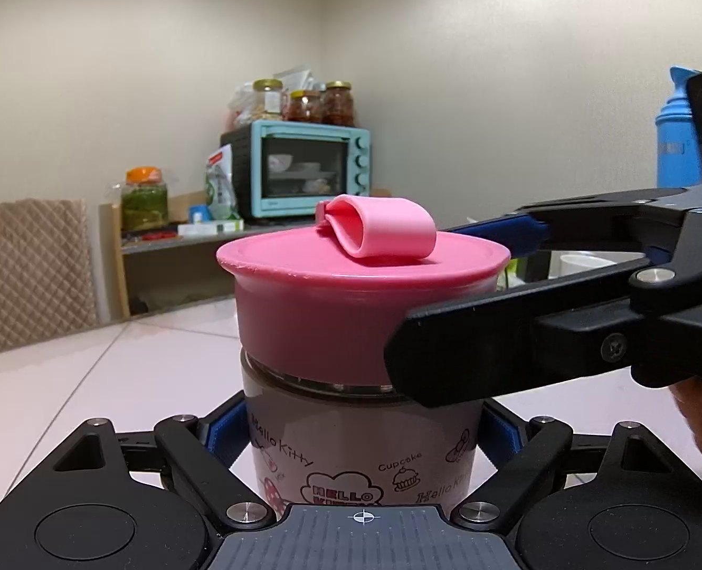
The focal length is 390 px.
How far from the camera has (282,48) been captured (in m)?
1.324

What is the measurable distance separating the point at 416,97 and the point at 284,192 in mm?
522

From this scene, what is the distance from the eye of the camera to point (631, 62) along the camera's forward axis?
669mm

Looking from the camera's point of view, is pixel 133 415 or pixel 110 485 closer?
pixel 110 485

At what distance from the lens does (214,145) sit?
1.252 metres

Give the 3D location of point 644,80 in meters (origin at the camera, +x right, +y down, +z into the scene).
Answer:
(0.695, -0.505, 0.659)

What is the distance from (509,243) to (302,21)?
161.3cm

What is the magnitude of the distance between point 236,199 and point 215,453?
1.185 m

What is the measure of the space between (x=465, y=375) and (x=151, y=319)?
514mm

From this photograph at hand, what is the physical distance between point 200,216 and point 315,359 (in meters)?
1.219

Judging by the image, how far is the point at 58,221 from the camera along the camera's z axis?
871 mm

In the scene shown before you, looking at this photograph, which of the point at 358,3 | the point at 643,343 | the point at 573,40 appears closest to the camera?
the point at 643,343

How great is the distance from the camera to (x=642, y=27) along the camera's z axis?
0.613 meters

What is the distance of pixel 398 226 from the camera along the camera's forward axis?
0.314 feet

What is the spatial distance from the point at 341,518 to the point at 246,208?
3.868 ft

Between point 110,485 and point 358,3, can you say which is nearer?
point 110,485

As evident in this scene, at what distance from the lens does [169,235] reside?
3.001 feet

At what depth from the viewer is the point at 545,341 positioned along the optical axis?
67mm

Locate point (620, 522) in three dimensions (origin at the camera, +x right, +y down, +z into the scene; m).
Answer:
(0.048, 0.042, 0.049)

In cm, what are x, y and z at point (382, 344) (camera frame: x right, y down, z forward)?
(0.7, 1.2, 8.2)

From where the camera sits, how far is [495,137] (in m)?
0.996

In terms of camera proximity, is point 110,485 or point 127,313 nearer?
point 110,485

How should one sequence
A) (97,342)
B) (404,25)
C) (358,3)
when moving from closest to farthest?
(97,342), (404,25), (358,3)
